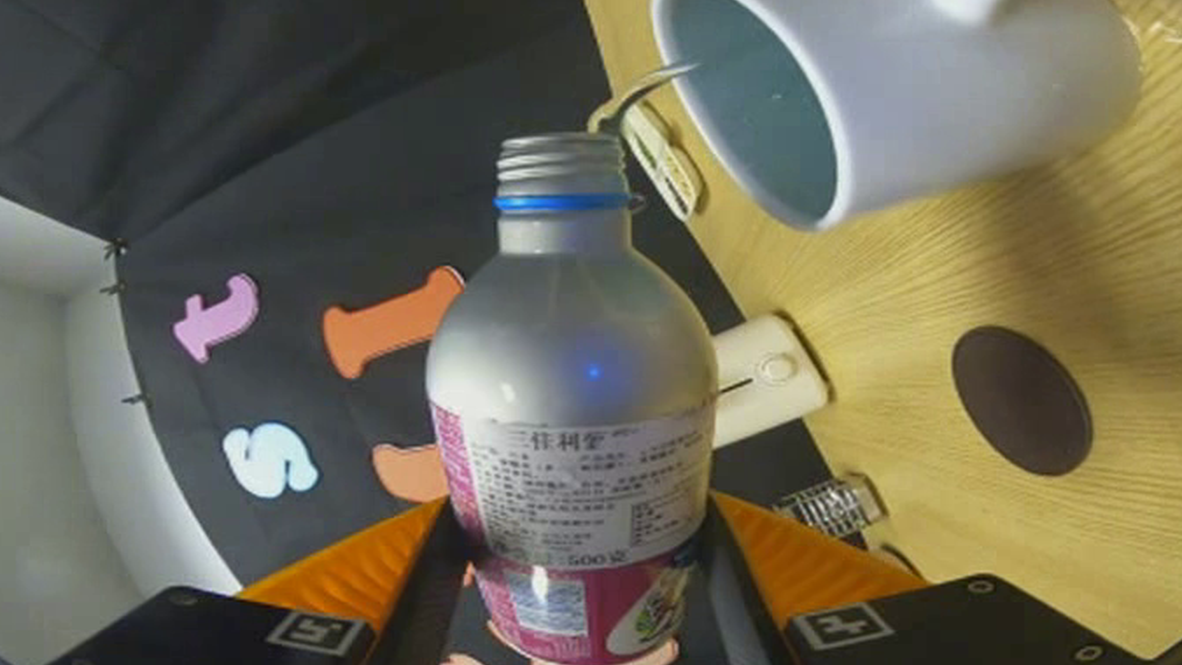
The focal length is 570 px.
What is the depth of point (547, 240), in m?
0.108
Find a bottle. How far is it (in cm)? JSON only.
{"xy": [575, 364], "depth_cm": 9.8}
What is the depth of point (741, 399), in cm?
40.7
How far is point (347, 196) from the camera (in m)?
0.782
